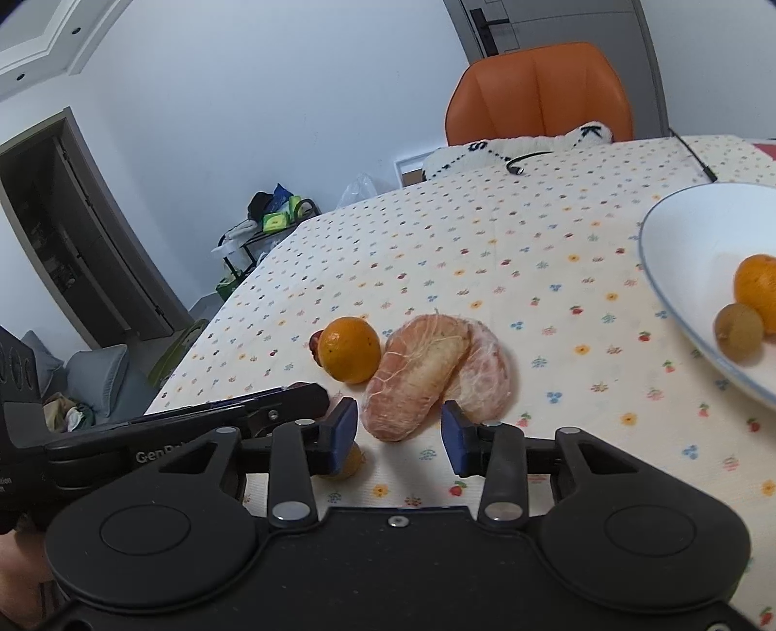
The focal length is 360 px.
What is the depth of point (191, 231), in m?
2.186
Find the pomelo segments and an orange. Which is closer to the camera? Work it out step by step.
Pomelo segments: at (417, 379), depth ≈ 17.8 cm
Orange: at (350, 350), depth ≈ 20.8 cm
Depths: 17.8 < 20.8
Closer: pomelo segments
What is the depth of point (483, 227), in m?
0.322
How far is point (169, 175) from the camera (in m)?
1.918
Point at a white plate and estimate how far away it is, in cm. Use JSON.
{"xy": [679, 233], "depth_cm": 17.4}
